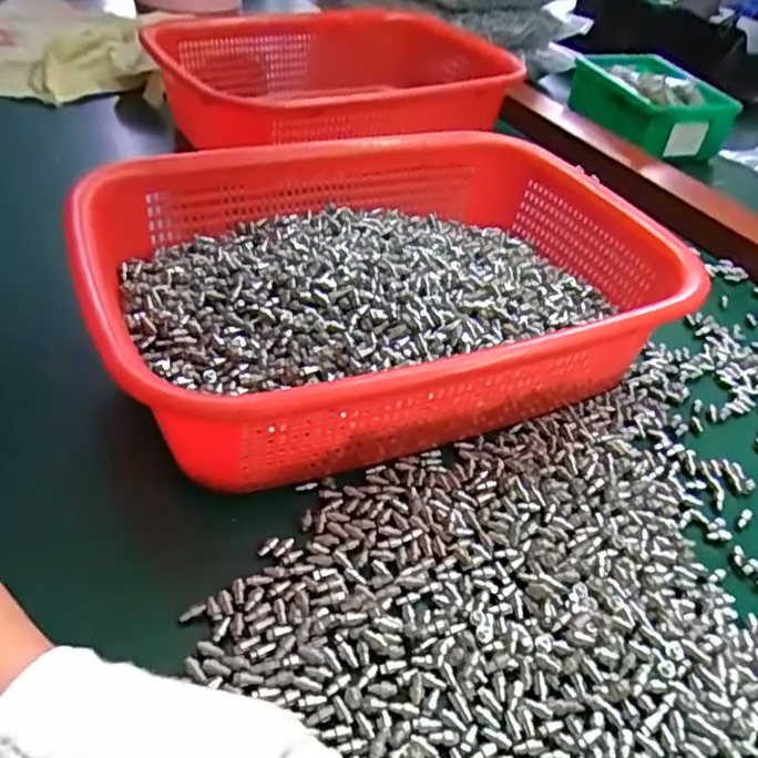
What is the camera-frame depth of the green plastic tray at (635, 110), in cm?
64.6
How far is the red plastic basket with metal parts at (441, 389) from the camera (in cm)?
34.9
